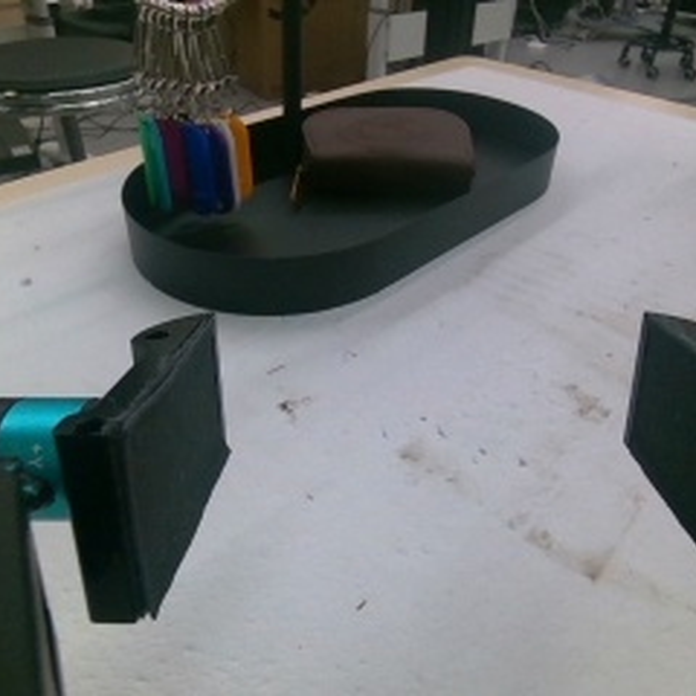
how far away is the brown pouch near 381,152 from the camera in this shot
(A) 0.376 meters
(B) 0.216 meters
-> (A) 0.376 meters
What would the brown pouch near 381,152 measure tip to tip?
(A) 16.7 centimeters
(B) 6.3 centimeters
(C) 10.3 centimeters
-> (C) 10.3 centimeters
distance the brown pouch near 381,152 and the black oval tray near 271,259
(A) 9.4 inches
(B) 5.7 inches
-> (B) 5.7 inches
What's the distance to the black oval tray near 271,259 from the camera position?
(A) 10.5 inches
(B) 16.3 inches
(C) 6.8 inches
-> (A) 10.5 inches
